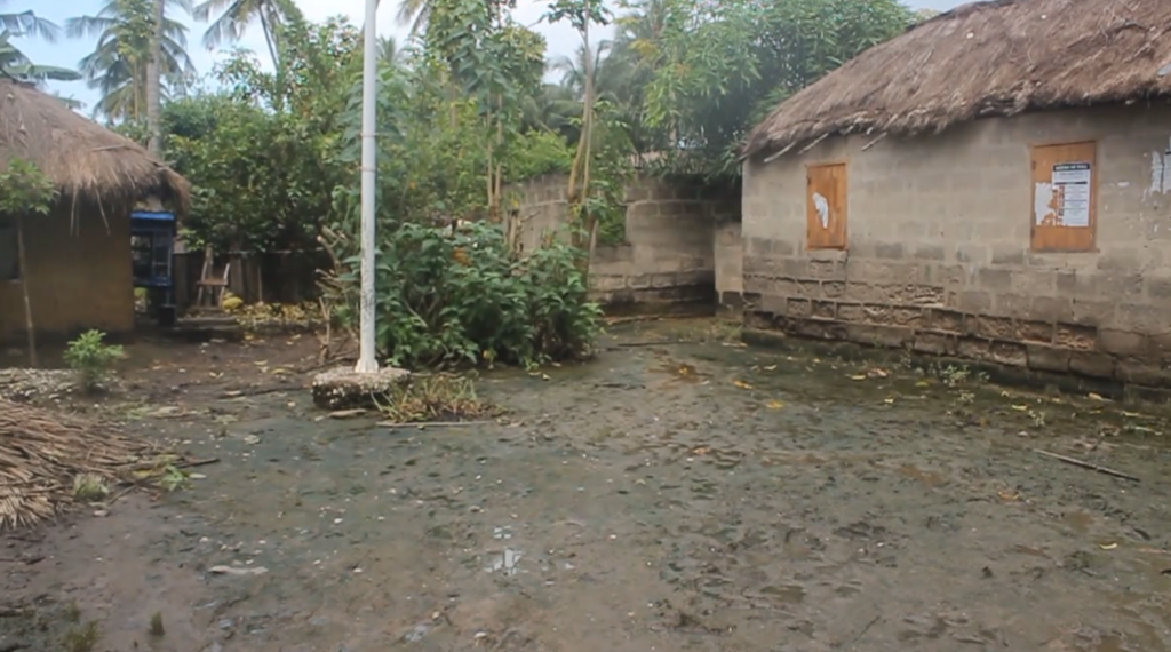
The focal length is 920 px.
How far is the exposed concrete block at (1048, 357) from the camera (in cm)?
696.9
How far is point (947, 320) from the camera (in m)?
7.818
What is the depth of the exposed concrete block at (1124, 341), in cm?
647.7
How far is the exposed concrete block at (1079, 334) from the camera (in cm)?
677.1
